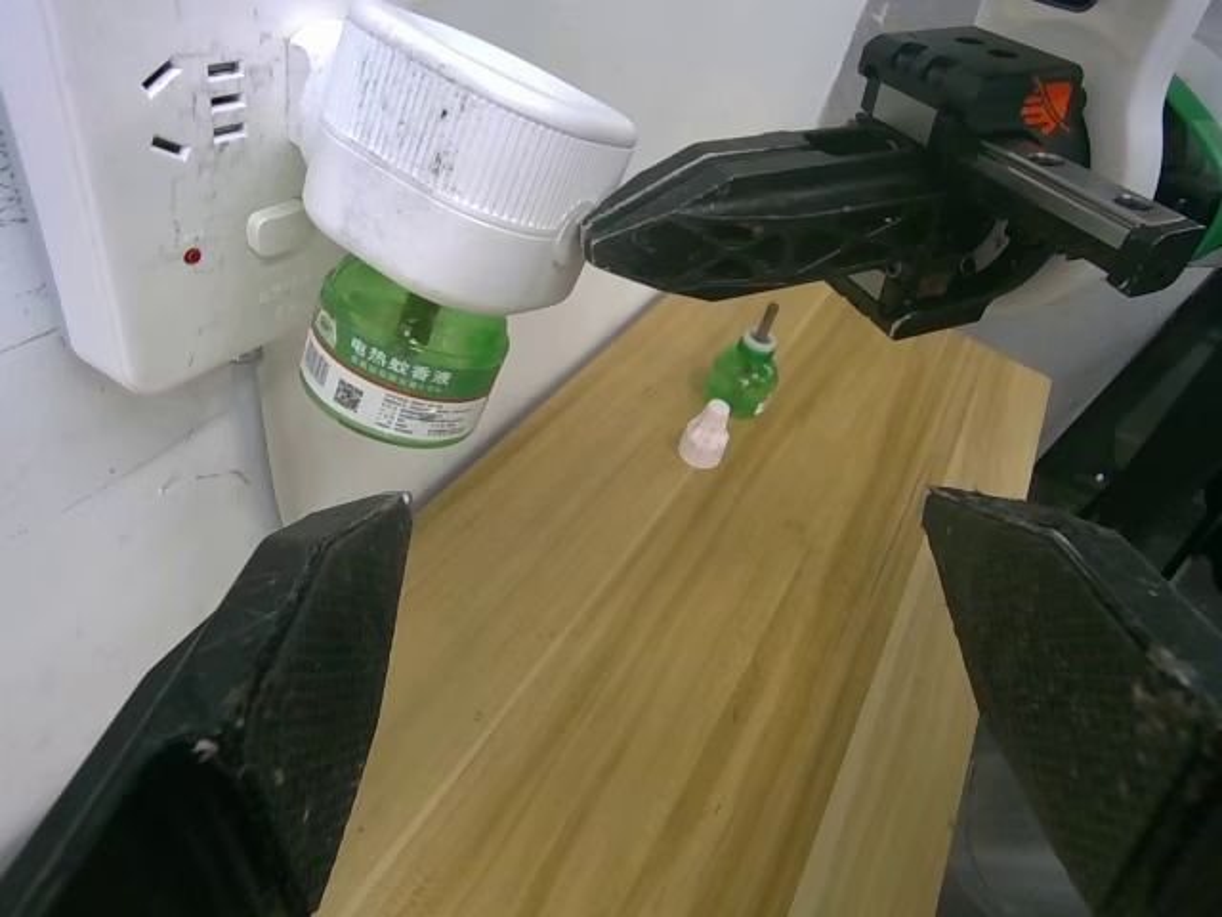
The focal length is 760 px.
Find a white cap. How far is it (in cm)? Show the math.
Location: (707, 438)
Endpoints: (693, 464), (724, 401)
Size in pixels = √((724 − 693)² + (464 − 401)²) = 70 px
True size ≈ 4.2 cm
Distance from the camera = focal length × true size ÷ size in pixels = 760 × 4.2 ÷ 70 = 45.6 cm
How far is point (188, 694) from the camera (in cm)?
6.0
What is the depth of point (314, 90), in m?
0.163
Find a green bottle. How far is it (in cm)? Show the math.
Location: (396, 363)
Endpoints: (312, 326), (485, 397)
Size in pixels = √((485 − 312)² + (397 − 326)²) = 187 px
True size ≈ 4.3 cm
Distance from the camera = focal length × true size ÷ size in pixels = 760 × 4.3 ÷ 187 = 17.5 cm
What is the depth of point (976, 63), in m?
0.149
